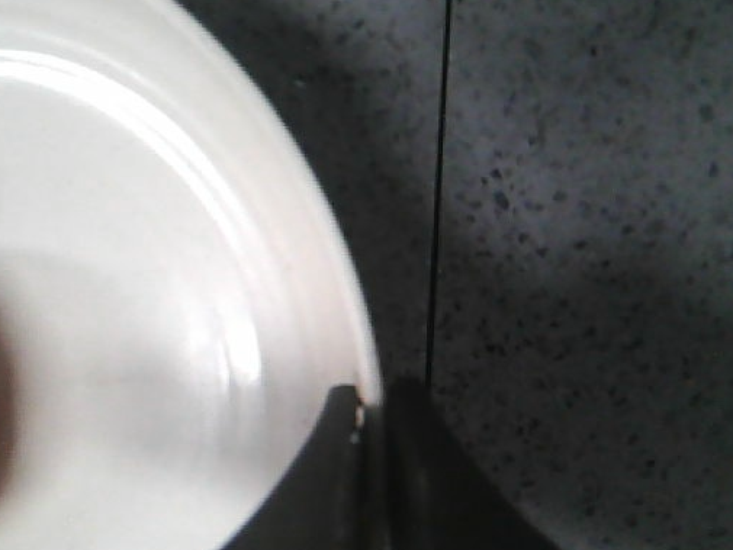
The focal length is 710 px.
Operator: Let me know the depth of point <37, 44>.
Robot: 14.6 cm
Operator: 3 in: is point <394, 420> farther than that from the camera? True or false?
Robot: true
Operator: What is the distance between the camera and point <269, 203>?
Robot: 13.9 cm
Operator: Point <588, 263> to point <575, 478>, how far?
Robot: 4.6 cm
